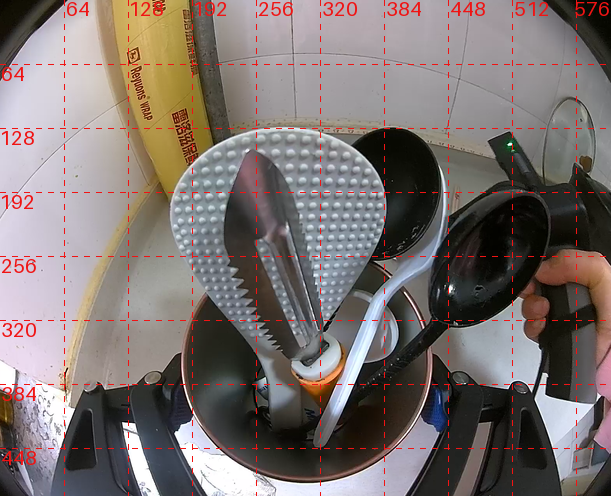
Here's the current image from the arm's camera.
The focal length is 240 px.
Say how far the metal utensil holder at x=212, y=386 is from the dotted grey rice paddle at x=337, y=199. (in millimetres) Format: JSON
{"answer_mm": 98}
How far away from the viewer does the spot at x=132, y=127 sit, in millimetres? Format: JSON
{"answer_mm": 316}
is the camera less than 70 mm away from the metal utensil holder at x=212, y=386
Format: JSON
{"answer": false}
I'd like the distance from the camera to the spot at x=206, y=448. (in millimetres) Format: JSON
{"answer_mm": 143}
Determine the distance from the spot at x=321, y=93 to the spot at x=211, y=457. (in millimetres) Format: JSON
{"answer_mm": 546}
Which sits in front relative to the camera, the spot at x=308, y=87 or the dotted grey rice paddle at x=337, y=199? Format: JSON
{"answer": "dotted grey rice paddle at x=337, y=199"}
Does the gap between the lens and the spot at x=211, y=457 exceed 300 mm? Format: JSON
{"answer": false}
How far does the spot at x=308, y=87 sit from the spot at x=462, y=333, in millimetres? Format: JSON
{"answer_mm": 458}
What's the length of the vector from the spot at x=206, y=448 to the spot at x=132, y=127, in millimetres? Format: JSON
{"answer_mm": 495}
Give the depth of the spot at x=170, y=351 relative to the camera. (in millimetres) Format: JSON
{"answer_mm": 203}
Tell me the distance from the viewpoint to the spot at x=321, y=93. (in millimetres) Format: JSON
{"answer_mm": 385}
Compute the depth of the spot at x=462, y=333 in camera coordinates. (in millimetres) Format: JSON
{"answer_mm": 213}
